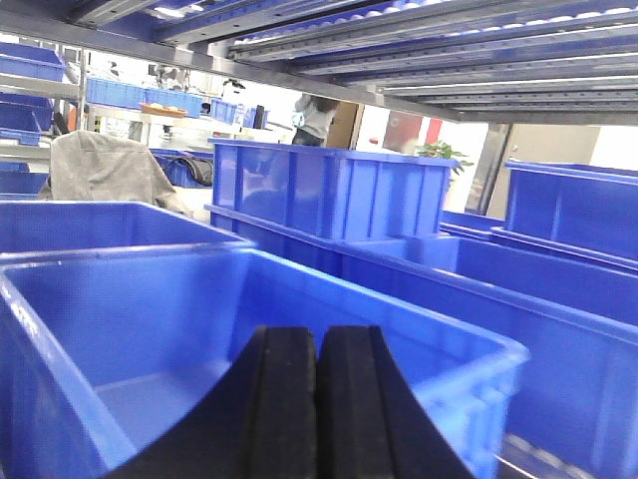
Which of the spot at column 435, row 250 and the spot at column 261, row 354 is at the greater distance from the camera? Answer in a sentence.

The spot at column 435, row 250 is the farther one.

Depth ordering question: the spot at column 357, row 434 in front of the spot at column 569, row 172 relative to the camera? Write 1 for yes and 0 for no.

1

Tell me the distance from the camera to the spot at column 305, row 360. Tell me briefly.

Roughly 10.1 centimetres.

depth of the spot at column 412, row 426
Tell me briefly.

Close to 8.2 centimetres.

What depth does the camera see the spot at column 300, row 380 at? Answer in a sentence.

That's 9.4 centimetres.

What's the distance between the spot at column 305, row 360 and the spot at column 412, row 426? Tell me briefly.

Around 2.6 centimetres, point to point.

